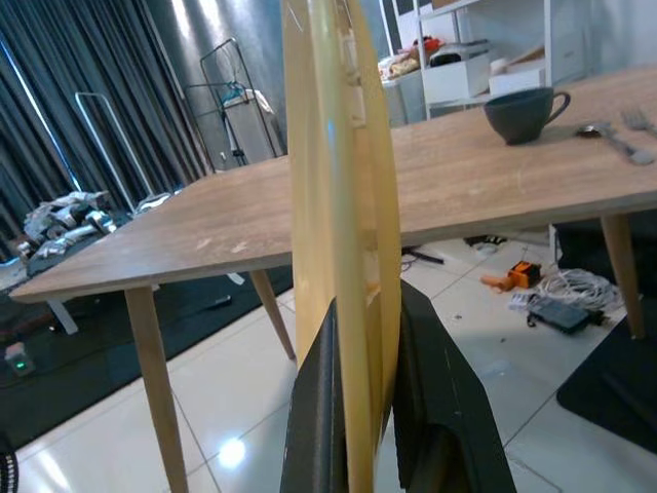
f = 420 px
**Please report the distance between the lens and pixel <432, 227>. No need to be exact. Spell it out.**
four hundred thirty-six millimetres

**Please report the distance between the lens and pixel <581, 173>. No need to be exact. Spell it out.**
four hundred forty-three millimetres

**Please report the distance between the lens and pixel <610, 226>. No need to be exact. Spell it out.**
nine hundred forty-three millimetres

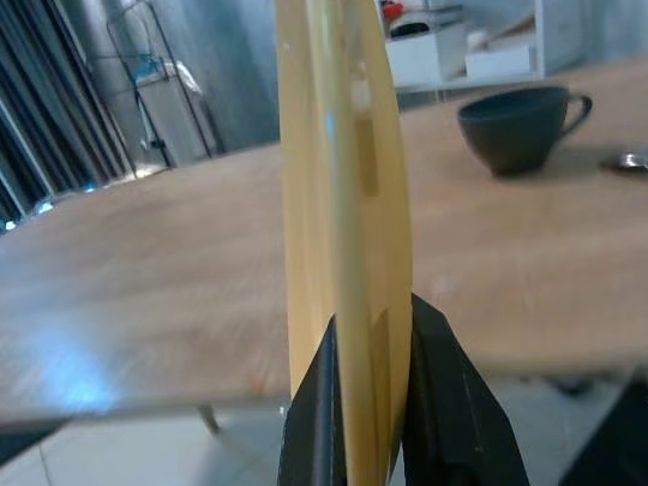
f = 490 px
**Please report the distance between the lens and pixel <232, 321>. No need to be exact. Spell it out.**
three hundred forty-two millimetres

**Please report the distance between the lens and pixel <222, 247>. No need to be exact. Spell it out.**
four hundred seventy millimetres

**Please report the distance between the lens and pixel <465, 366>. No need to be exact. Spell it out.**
seventy-five millimetres

